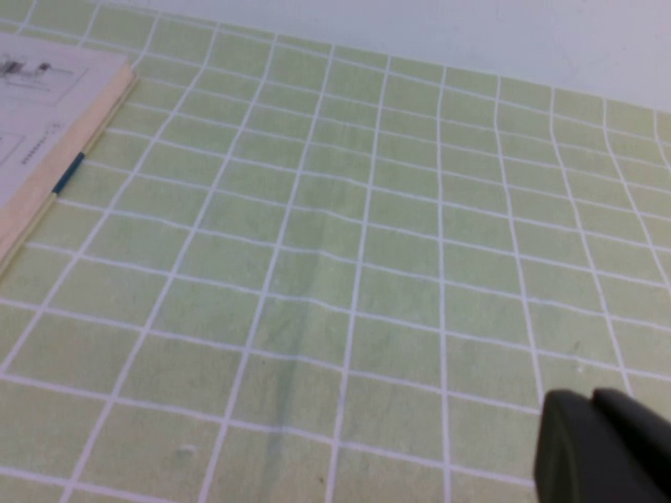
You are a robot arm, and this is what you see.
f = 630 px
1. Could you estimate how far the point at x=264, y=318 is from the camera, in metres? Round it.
0.31 m from the camera.
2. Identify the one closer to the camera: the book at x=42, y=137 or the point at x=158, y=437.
Should be the point at x=158, y=437.
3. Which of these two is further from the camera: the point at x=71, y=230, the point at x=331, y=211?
My answer is the point at x=331, y=211.
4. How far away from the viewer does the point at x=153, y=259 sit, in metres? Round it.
0.33 m or so.
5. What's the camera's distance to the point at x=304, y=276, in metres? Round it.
Maybe 0.34 m.
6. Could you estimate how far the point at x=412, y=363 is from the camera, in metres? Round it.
Maybe 0.31 m.
